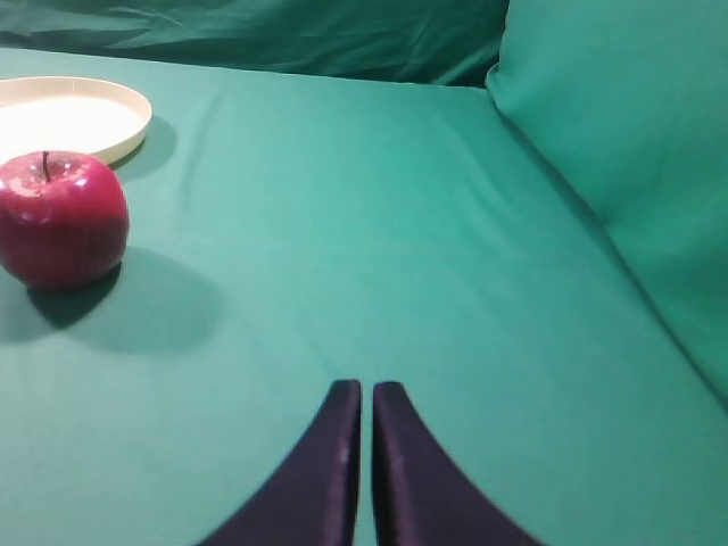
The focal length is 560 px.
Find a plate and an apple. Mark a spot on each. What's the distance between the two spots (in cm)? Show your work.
Plate: at (99, 118), depth ~ 51.7 cm
Apple: at (64, 213), depth ~ 29.8 cm
Offset across the image ~ 13.5 cm
Depth offset = 51.7 - 29.8 = 21.9 cm
Distance = sqrt(offset across the image**2 + depth offset**2) = sqrt(13.5**2 + 21.9**2) = 25.7 cm
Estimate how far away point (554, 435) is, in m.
0.283
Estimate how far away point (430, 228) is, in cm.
42.5
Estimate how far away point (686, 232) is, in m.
0.337
